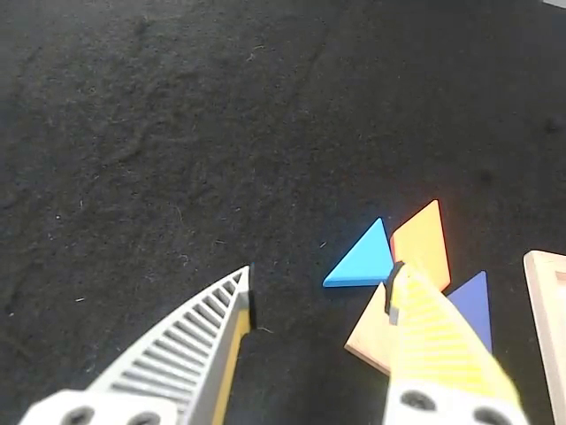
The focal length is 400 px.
[request] please estimate depth for the point at (286, 230)
1: 13.6 inches
2: 8.1 inches
3: 4.8 inches
[reply] 2
[request] For the point at (263, 231) and the point at (477, 104), which is farther from the camera?
1: the point at (477, 104)
2: the point at (263, 231)
[reply] 1
[request] Is the point at (95, 66) nearer the camera than the point at (461, 47), or is it the reverse?
1: the point at (461, 47)
2: the point at (95, 66)
[reply] 2
[request] closer one? the point at (54, 241) / the point at (164, 100)
1: the point at (54, 241)
2: the point at (164, 100)
[reply] 1
[request] How far from the point at (461, 47) is the point at (286, 230)?
1: 19.0 inches
2: 5.2 inches
3: 12.4 inches
4: 8.1 inches
[reply] 4
[request] What distance separates the point at (263, 231) from the point at (54, 241)?
1: 0.5 inches
2: 1.9 inches
3: 3.9 inches
4: 1.0 inches
[reply] 3
[request] Could you work out the distance between the point at (477, 104) and the point at (95, 66)?
1: 85.6 inches
2: 41.4 inches
3: 20.0 inches
4: 9.7 inches
[reply] 4
